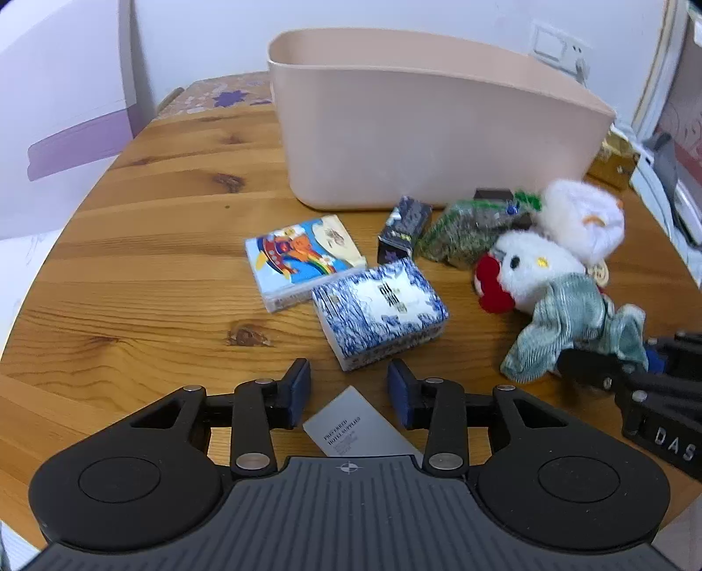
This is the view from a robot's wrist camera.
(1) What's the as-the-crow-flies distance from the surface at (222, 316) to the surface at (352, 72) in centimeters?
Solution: 16 cm
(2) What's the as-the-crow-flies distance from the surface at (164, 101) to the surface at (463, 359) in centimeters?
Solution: 60 cm
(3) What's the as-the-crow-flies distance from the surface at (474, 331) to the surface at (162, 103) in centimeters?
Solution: 59 cm
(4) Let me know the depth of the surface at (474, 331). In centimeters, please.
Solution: 19 cm
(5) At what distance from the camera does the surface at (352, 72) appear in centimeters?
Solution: 15 cm
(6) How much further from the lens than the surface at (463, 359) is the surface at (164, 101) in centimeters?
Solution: 26 cm
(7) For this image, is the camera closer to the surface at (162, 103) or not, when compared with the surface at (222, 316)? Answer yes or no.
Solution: No
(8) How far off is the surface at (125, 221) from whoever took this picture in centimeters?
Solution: 25 cm
